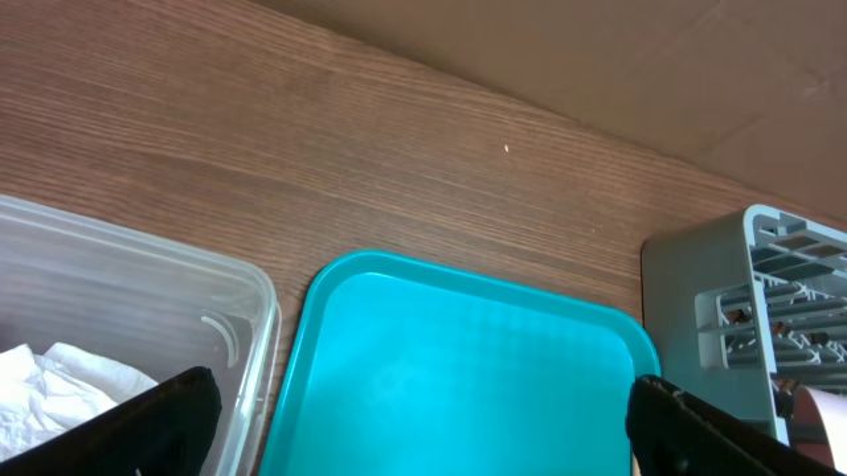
How far must the fingertips go to be at the teal tray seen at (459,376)?
247 mm

